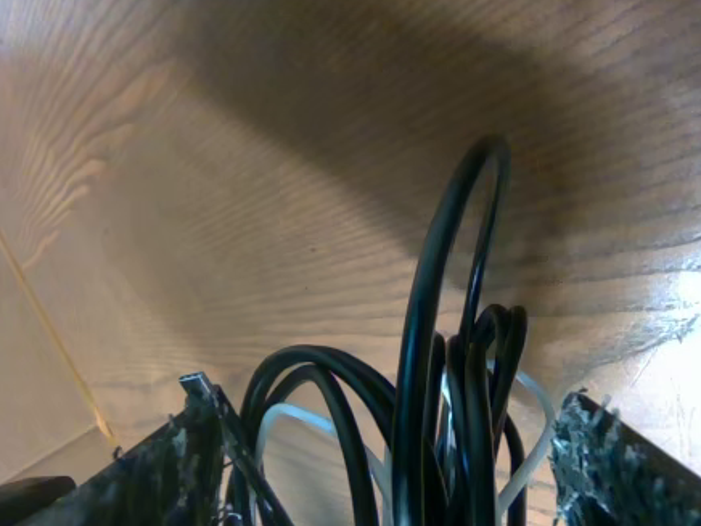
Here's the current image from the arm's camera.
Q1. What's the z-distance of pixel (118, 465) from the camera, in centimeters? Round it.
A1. 7 cm

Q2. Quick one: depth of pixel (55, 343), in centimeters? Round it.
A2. 81 cm

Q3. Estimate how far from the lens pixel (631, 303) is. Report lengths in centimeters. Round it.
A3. 16 cm

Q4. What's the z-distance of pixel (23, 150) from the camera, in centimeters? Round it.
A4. 53 cm

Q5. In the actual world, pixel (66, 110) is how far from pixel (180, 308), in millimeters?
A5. 177 mm

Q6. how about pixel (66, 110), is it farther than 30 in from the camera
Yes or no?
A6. no

